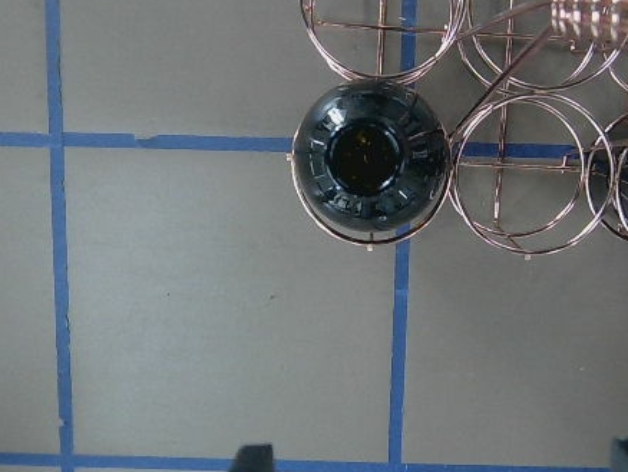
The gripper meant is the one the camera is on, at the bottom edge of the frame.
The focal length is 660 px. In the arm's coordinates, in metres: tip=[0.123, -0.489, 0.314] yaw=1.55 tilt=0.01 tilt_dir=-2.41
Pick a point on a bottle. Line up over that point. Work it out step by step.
Bottle: at (369, 149)
Where the gripper would land: (412, 266)
Offset right in the image ≈ -0.019 m
Offset up in the image ≈ 0.077 m
Image right, in the arm's axes = (cos(yaw), sin(yaw)) = (cos(1.55), sin(1.55)) = (0.021, 1.000)
Image up, in the arm's axes = (-sin(yaw), cos(yaw)) = (-1.000, 0.021)
Move = offset right · image right + offset up · image up = -0.019 · (0.021, 1.000) + 0.077 · (-1.000, 0.021) = (-0.077, -0.017) m
Goal = tip + move = (0.123, -0.489) + (-0.077, -0.017) = (0.046, -0.506) m
Length of the move = √((-0.077)² + (-0.017)²) = 0.079 m
Already lined up (within 0.02 m)? 0.079 ≥ 0.02, so no
